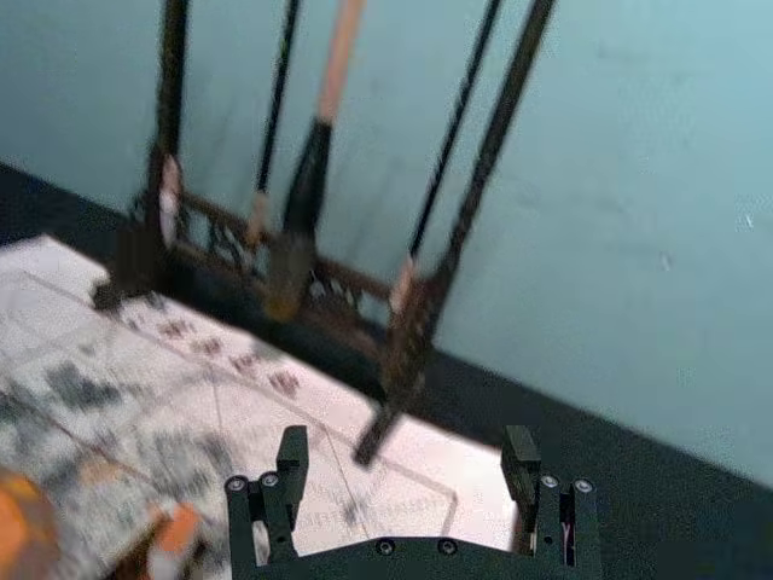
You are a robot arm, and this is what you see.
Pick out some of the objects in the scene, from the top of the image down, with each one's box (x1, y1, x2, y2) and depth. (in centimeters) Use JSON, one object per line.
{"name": "thin black rod", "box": [257, 0, 300, 193], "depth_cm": 28.7}
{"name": "wooden-handled black brush", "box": [265, 0, 365, 321], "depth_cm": 31.8}
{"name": "dark wooden rack", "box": [94, 0, 553, 464], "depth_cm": 34.7}
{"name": "orange and white object", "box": [159, 156, 182, 248], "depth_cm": 36.6}
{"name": "orange and white object", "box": [147, 504, 202, 580], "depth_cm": 16.6}

